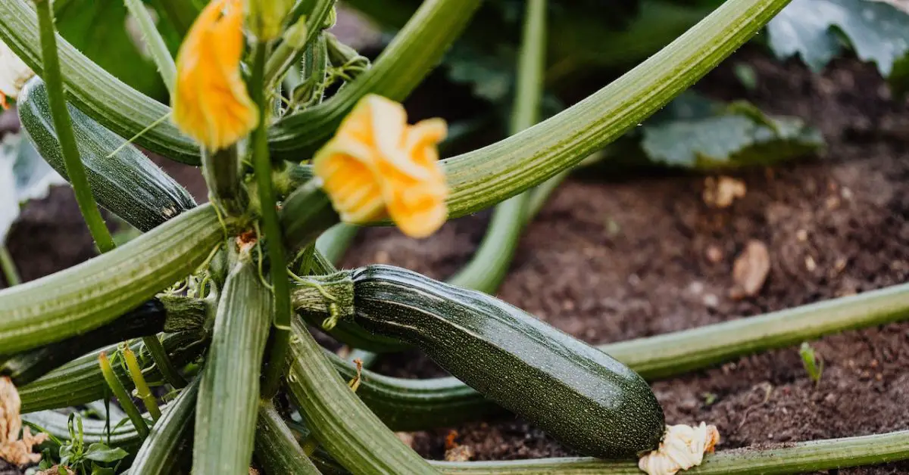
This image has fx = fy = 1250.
the dead leaf fragment at x=750, y=271 aperture needed: 1.0 in
the dead leaf fragment at x=750, y=271 tip-to-tip length: 1.7 in
farther from lens, the dead leaf fragment at x=750, y=271 or the dark green zucchini at x=516, y=361: The dead leaf fragment
the dark green zucchini at x=516, y=361 major axis length: 6.7 in
the dead leaf fragment at x=750, y=271 distance from the green leaf at x=724, y=136: 4.3 in
depth to the ribbed stem at x=271, y=231: 20.5 in
